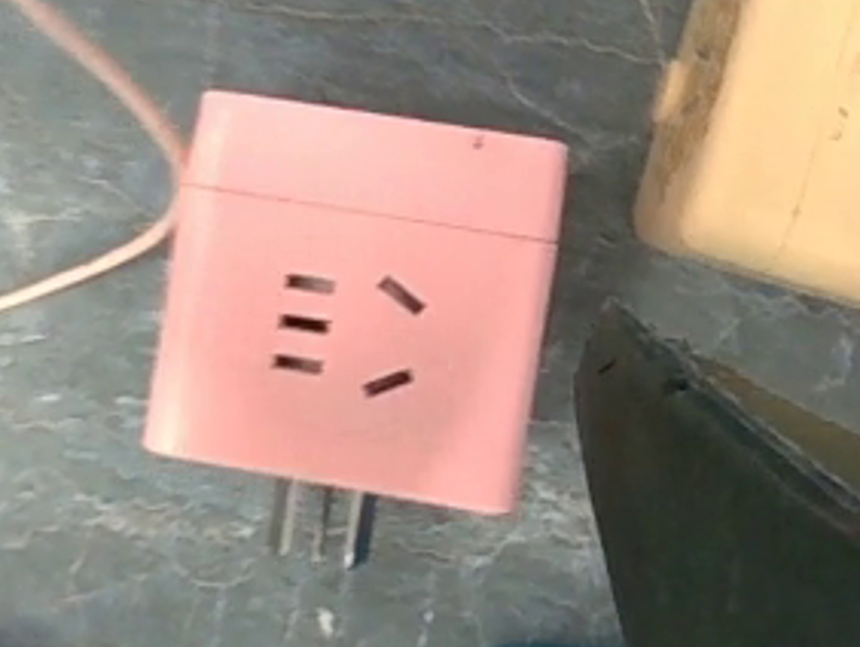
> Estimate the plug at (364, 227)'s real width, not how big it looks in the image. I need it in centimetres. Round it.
Maybe 6 cm.
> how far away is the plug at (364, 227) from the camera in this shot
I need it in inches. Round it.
Looks like 8 in.
